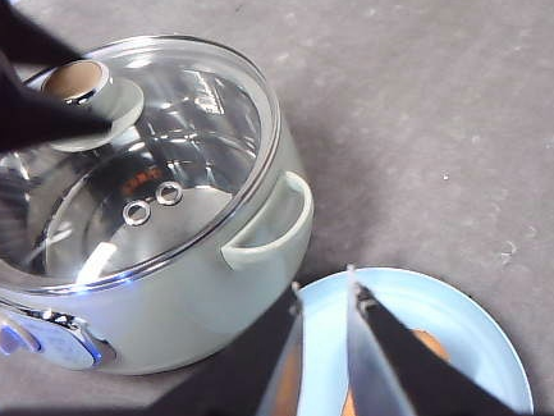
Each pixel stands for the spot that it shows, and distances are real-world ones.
Give an estimate of the distance between the point at column 63, row 88 and the point at column 416, row 48. Answer: 39.2 cm
Could you estimate how far the point at column 63, row 88 is from the camera? Answer: 37.1 cm
Let me know the depth of the point at column 224, row 4. Answer: 75.3 cm
What's the z-distance of the point at column 145, row 159 from the camera? Answer: 52.7 cm
Need depth of the point at column 416, row 48 from the camera. Answer: 62.0 cm
Quick check: how far is the point at column 145, row 159 from the point at column 67, row 342? Answer: 19.7 cm
How far does the camera sit from the point at column 67, row 342? Answer: 37.8 cm
